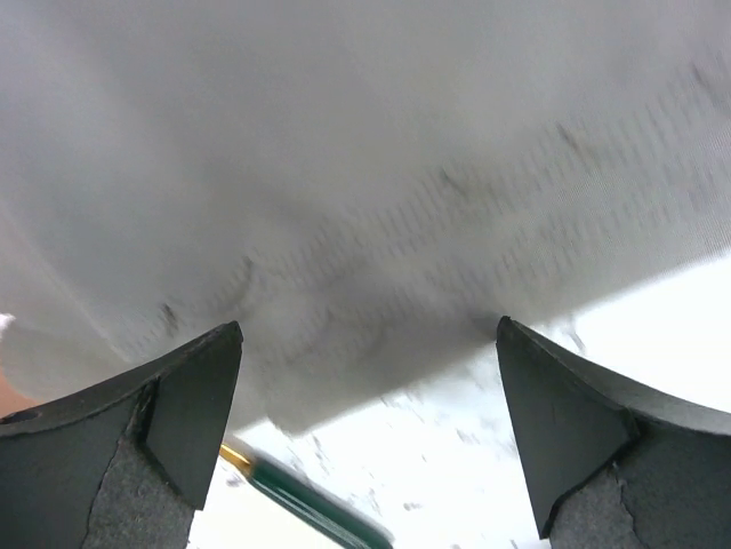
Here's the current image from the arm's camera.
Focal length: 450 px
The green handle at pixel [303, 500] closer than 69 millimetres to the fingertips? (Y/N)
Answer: N
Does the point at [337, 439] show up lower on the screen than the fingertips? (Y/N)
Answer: Y
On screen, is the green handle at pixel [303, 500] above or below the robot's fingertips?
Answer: below
